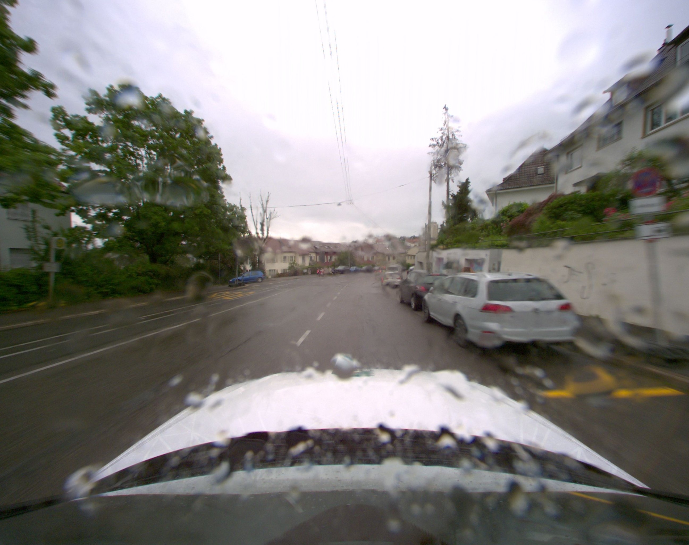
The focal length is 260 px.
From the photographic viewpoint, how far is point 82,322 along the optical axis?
761 cm

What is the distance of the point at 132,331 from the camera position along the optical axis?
6.55m

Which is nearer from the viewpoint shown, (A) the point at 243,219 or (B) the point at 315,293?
(B) the point at 315,293

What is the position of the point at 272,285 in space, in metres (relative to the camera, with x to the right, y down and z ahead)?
(-6.94, 1.29, 23.22)

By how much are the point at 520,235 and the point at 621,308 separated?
16.6 ft

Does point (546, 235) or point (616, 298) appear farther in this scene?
point (546, 235)

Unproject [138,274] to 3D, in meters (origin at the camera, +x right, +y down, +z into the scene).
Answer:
(-11.06, 0.17, 13.53)

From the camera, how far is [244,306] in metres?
10.7

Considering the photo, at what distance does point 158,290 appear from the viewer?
14.6 metres

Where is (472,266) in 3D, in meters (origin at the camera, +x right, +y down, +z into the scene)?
(7.42, -0.28, 15.53)

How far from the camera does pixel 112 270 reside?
12088mm

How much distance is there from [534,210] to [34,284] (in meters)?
21.4

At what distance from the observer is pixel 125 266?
13.4m

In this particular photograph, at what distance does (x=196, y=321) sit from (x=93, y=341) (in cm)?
248

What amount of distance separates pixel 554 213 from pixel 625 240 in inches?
196

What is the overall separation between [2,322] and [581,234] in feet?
54.2

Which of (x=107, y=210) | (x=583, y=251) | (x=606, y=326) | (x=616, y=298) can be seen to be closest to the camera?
(x=606, y=326)

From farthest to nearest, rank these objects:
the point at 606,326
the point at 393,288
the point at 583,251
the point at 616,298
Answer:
the point at 393,288, the point at 583,251, the point at 616,298, the point at 606,326

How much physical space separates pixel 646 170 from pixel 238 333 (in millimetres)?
8131

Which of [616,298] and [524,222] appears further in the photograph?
[524,222]

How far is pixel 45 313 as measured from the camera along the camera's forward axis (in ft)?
27.2

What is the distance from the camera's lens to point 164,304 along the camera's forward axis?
37.2 ft

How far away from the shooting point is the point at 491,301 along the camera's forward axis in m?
4.36
